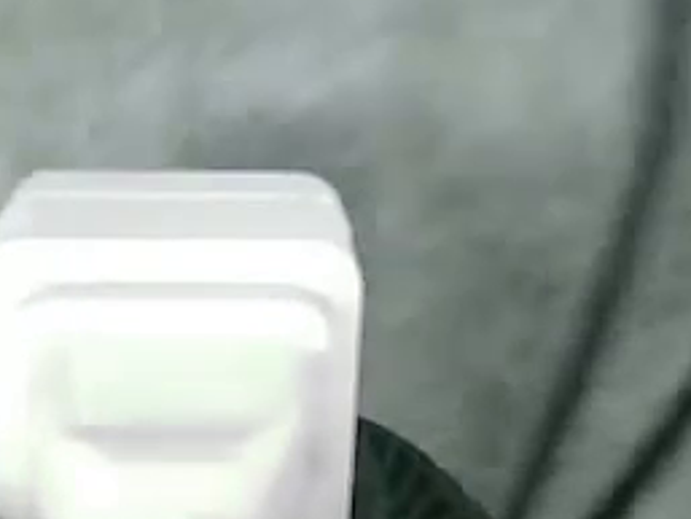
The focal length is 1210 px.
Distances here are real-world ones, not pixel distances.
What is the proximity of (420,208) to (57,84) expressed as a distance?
4.6 cm

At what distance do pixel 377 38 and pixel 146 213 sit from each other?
0.052 m

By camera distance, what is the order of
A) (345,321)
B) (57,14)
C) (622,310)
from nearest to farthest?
(345,321) → (57,14) → (622,310)

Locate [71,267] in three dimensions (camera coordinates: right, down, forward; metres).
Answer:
(-0.022, 0.001, 0.095)

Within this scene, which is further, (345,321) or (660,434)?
(660,434)

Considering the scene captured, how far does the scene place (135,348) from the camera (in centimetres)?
9.5

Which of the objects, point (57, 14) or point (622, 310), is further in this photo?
point (622, 310)

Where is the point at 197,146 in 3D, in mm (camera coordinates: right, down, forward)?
(-17, -13, 140)

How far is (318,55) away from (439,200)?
0.95 inches

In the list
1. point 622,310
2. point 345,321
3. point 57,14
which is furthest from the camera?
point 622,310

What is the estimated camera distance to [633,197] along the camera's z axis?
0.156 m

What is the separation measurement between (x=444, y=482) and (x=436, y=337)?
0.139 feet

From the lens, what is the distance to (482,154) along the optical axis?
14.9cm

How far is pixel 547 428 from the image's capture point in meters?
0.161

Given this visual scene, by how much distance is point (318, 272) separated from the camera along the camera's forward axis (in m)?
0.096

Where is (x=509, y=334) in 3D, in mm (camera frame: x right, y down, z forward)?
(21, 10, 158)

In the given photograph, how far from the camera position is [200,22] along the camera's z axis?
5.33 inches

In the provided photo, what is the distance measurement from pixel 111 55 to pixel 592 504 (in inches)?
3.54

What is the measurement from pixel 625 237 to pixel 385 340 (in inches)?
1.28

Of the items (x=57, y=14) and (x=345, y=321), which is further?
(x=57, y=14)

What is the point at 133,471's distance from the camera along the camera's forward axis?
9.6cm

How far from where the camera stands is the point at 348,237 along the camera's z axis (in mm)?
100

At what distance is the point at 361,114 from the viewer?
5.66 inches
